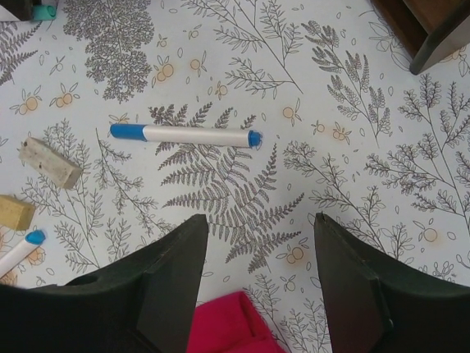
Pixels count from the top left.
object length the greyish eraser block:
5.7 cm
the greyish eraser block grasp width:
2.2 cm
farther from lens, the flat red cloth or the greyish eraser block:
The greyish eraser block
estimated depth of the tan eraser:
26.5 cm
